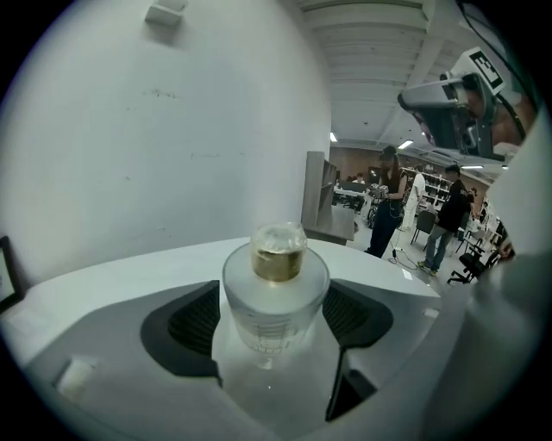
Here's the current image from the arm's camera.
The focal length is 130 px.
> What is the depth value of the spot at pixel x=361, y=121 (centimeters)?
302.5 cm
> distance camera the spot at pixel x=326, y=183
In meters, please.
1.259 m
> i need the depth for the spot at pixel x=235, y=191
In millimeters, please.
445 mm
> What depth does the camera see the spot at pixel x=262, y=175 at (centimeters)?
55.3 cm
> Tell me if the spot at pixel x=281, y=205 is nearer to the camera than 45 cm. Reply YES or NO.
NO
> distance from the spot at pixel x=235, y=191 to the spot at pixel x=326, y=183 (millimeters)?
1079 mm
